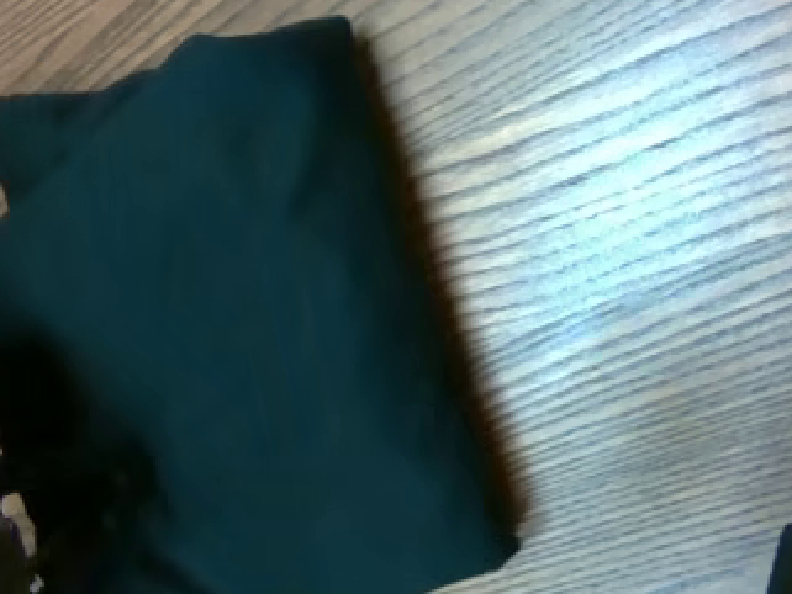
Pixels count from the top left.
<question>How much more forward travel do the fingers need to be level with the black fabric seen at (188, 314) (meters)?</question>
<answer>0.157 meters</answer>
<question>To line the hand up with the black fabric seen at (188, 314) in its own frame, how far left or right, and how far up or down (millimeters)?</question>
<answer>left: 68 millimeters, then down: 51 millimeters</answer>
